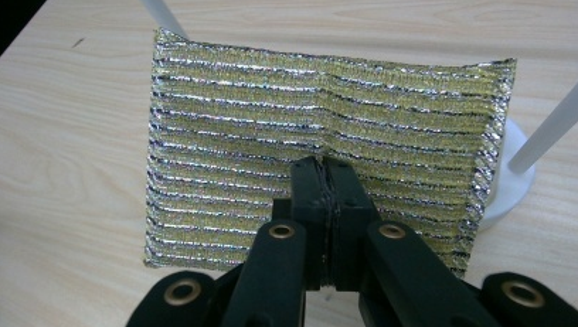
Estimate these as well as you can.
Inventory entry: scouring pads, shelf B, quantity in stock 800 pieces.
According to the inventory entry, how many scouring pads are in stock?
The entry lists 800 pieces in stock.

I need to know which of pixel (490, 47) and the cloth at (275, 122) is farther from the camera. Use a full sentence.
Between the cloth at (275, 122) and pixel (490, 47), the one that lies farther from the camera is pixel (490, 47).

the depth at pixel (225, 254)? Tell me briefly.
The camera is separated from pixel (225, 254) by 0.120 meters.

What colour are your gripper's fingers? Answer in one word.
Black

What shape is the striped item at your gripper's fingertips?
Roughly rectangular

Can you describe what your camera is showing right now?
A black gripper is over a shiny, striped gold and silver scouring pad lying above a light wood-grain surface, with white rod-like parts nearby.

